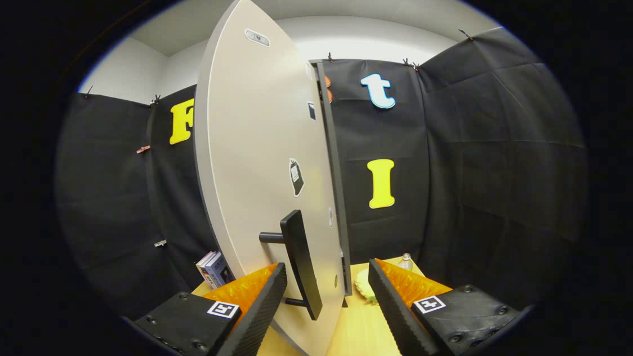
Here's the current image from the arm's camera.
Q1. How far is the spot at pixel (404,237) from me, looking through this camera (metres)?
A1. 1.082 m

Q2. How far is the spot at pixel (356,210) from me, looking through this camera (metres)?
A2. 1.055 m

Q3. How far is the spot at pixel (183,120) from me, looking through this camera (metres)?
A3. 0.826 m

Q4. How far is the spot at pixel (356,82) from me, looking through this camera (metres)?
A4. 0.958 m

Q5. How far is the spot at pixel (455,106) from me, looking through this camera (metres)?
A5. 0.708 m

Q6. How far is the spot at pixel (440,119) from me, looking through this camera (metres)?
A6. 0.854 m

